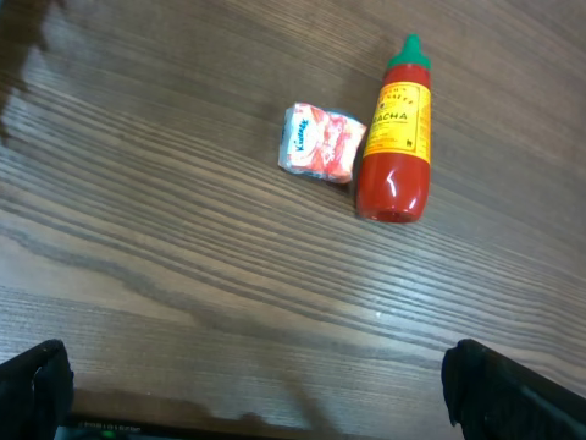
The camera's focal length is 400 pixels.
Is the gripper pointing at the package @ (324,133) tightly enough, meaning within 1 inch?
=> no
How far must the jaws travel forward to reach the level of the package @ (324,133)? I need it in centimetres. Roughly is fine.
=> approx. 26 centimetres
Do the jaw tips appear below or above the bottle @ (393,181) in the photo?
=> below
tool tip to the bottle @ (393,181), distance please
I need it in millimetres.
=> approx. 272 millimetres
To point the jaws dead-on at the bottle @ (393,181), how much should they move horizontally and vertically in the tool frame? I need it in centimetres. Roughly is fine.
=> right by 11 centimetres / down by 4 centimetres
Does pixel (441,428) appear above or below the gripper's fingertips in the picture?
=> below
